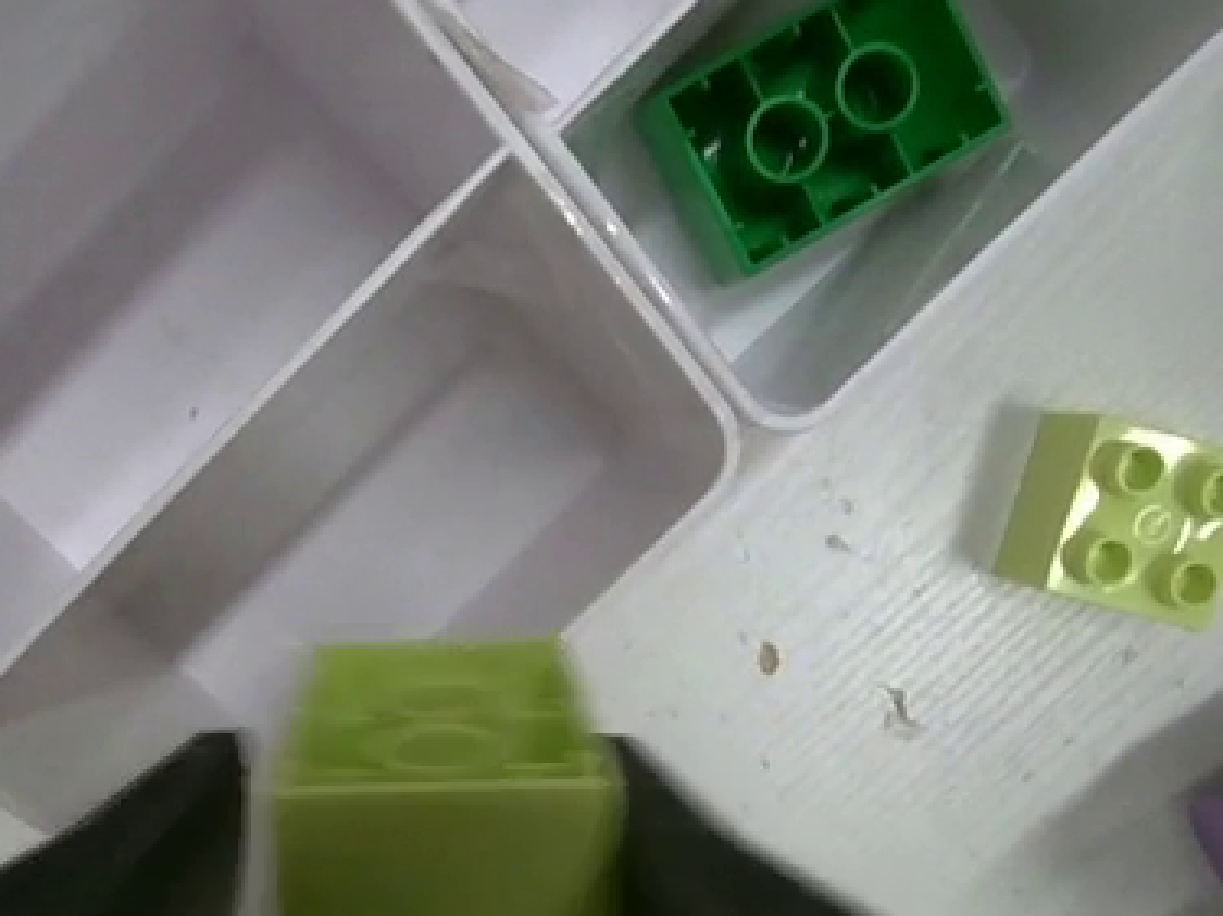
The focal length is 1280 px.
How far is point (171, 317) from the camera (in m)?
0.220
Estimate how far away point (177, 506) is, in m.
0.146
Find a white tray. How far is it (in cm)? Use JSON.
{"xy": [109, 317], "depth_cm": 22.0}
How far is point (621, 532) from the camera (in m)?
0.190
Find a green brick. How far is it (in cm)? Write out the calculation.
Pixel: (441, 780)
Endpoints: (276, 824), (618, 812)
Span in pixels = sqrt((618 - 276)**2 + (824 - 812)**2) = 342 px
True span ~ 3.1 cm
Distance = focal length * true span / span in pixels = 1280 * 3.1 / 342 = 11.6 cm
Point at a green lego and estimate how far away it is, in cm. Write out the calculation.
Pixel: (862, 96)
Endpoints: (677, 196), (970, 38)
Span in pixels = sqrt((970 - 677)**2 + (196 - 38)**2) = 333 px
True span ~ 5.0 cm
Distance = focal length * true span / span in pixels = 1280 * 5.0 / 333 = 19.2 cm
